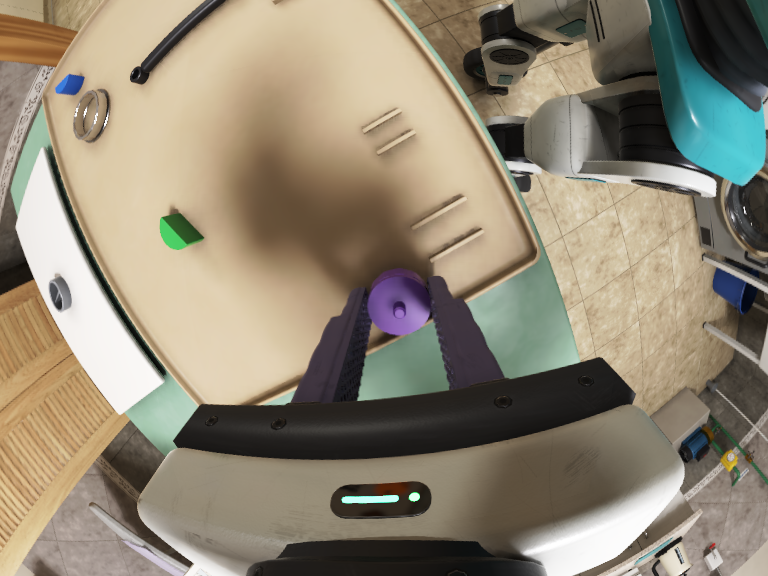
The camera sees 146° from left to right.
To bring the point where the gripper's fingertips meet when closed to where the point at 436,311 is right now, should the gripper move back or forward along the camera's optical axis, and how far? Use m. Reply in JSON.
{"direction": "back", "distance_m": 0.057}

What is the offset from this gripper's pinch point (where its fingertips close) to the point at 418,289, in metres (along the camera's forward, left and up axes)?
(-0.020, -0.011, 0.006)

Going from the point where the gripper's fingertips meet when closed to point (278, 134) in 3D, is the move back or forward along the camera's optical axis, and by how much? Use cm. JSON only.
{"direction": "back", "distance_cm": 2.0}

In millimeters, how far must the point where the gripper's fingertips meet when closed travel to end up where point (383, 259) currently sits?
31

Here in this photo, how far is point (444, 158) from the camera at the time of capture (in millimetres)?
191

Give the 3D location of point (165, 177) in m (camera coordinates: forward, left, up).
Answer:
(0.197, 0.186, 0.094)

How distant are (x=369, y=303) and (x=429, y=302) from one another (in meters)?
0.038

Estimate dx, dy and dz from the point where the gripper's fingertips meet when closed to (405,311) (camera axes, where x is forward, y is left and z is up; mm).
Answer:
(-25, -3, -7)

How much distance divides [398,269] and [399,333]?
0.140 ft

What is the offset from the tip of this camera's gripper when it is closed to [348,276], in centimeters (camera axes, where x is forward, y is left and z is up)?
(1.4, 3.7, 1.5)

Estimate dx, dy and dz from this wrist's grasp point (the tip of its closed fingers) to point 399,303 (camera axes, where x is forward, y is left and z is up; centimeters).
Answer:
(-2.0, 0.1, -0.3)

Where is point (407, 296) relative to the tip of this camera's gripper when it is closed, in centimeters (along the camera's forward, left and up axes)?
(-1.8, -0.4, 0.1)

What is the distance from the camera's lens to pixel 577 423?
0.053 metres

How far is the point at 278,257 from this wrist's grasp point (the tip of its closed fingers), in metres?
0.096

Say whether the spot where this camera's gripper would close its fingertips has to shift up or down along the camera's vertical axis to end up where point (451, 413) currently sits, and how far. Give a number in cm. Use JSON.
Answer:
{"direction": "down", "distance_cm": 2.3}

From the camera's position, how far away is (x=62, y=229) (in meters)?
0.199

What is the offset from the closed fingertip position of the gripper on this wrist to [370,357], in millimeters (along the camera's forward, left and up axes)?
(43, 22, -52)

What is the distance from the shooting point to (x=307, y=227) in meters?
0.210

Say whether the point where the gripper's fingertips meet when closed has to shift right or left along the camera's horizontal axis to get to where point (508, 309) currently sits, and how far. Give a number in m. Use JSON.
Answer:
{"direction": "right", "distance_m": 0.092}
